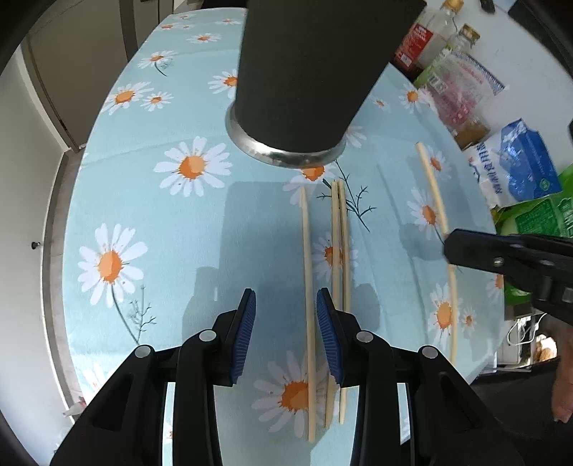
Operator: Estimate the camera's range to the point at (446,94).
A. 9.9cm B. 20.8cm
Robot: B
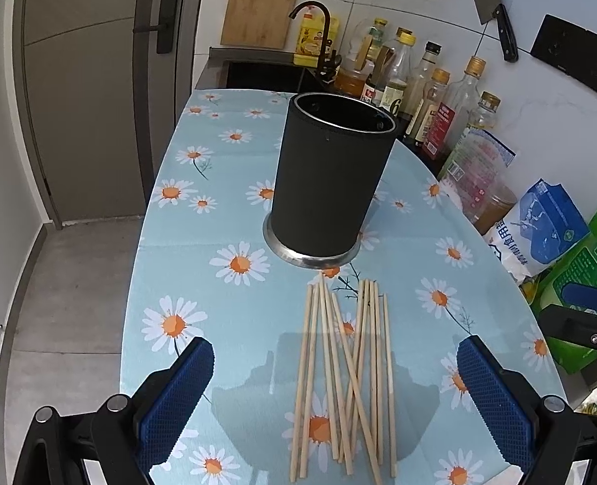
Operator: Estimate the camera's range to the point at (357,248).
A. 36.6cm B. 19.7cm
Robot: A
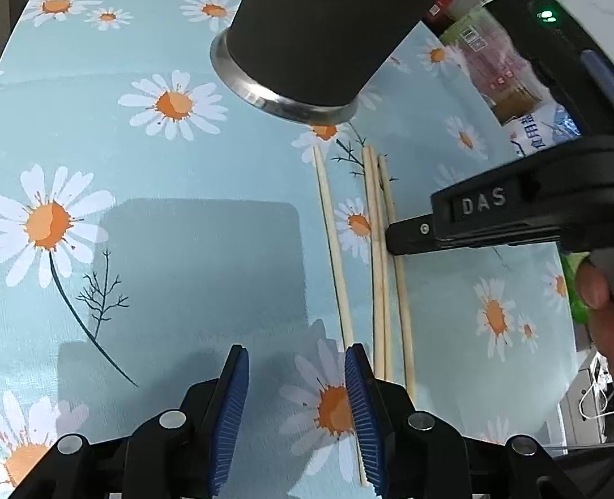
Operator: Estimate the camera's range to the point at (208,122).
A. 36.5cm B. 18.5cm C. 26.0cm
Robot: B
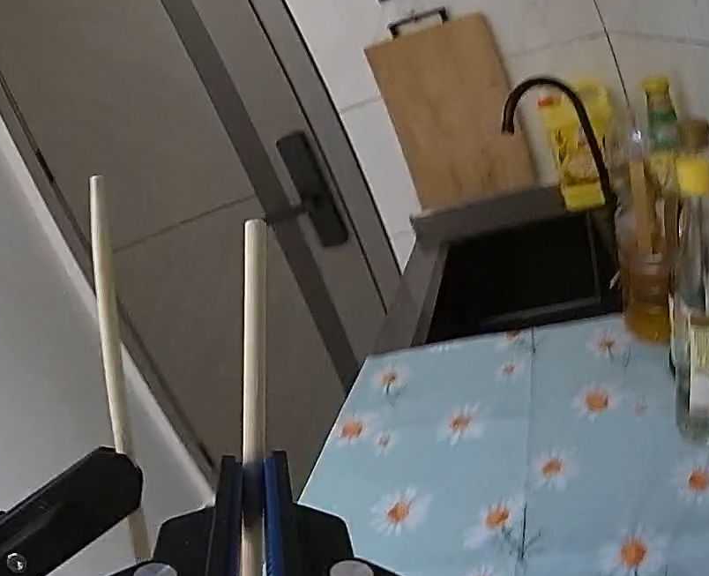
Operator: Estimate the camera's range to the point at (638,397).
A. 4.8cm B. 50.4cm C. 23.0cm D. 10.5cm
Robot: B
